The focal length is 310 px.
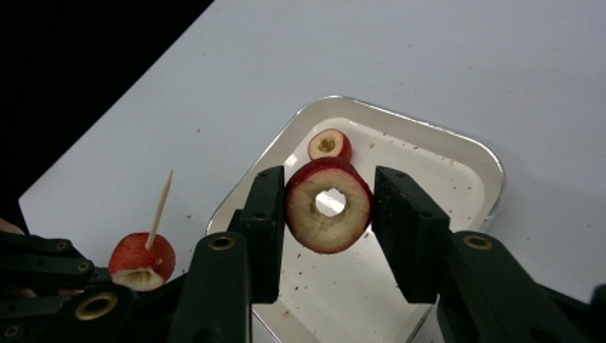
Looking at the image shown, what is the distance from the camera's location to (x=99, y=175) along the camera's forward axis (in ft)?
1.191

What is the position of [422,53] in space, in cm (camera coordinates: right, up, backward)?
(9.5, 9.3, -24.2)

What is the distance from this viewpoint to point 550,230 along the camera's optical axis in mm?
150

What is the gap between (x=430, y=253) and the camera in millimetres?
70

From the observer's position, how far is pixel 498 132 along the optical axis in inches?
7.29

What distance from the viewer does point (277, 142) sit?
238 millimetres

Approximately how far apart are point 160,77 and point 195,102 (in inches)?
4.40

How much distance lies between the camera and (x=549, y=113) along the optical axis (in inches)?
6.99

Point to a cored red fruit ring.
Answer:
[309,215]

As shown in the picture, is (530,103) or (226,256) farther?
(530,103)

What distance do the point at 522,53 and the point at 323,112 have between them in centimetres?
13.9

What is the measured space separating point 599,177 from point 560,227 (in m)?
0.032

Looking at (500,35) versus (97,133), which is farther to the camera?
(97,133)

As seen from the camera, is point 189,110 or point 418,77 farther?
point 189,110

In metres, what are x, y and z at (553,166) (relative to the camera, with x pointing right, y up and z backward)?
(0.134, 0.003, -0.163)

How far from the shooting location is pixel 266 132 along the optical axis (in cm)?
27.6

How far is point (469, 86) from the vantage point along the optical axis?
0.209m

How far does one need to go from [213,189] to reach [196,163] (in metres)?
0.044

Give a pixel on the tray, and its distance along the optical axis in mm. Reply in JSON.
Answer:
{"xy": [443, 165], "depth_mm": 187}
